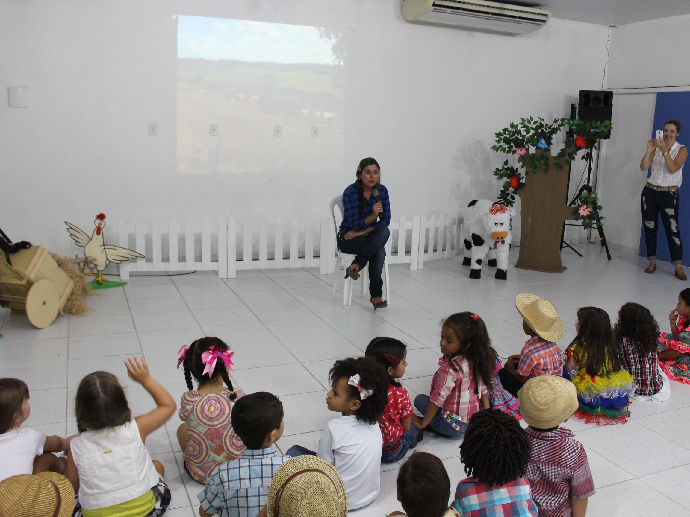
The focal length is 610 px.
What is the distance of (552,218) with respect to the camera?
6016 mm

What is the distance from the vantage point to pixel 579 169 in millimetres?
7473

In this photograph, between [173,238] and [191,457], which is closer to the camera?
[191,457]

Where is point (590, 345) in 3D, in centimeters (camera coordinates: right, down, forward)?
(116, 41, 287)

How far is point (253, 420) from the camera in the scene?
1.80 m

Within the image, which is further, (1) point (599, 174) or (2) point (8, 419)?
(1) point (599, 174)

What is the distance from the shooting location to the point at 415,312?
15.2ft

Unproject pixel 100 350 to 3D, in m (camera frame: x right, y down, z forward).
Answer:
(-1.47, 0.55, 3.67)

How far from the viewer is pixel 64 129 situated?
5218mm

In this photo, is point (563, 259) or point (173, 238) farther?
point (563, 259)

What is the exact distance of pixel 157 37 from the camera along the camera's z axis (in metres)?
5.37

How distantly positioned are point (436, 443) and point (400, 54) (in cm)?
459

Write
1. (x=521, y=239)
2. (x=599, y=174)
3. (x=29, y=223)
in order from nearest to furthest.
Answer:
(x=29, y=223) → (x=521, y=239) → (x=599, y=174)

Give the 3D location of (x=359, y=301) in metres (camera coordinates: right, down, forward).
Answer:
(0.12, 0.35, 4.94)

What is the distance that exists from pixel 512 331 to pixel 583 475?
233cm

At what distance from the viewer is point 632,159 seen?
280 inches

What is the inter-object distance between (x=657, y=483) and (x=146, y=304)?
3558 mm

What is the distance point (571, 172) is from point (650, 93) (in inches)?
47.2

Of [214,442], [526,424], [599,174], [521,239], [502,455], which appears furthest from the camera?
[599,174]

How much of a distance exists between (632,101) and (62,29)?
605cm

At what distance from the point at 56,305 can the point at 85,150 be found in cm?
174

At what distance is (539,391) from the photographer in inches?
75.6

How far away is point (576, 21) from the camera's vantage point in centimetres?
703
